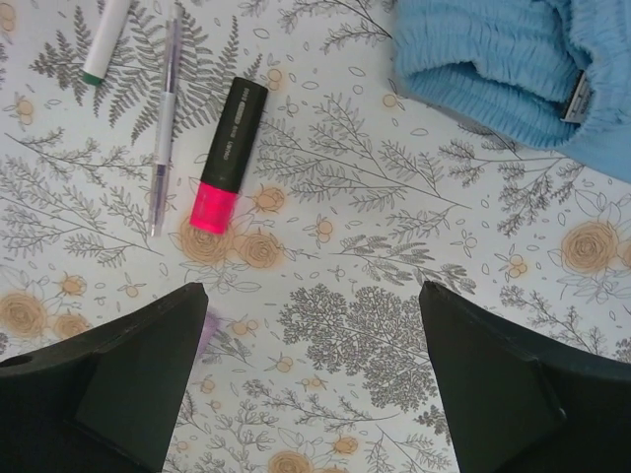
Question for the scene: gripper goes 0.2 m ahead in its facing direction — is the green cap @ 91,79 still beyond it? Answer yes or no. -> no
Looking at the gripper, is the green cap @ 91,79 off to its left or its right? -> left
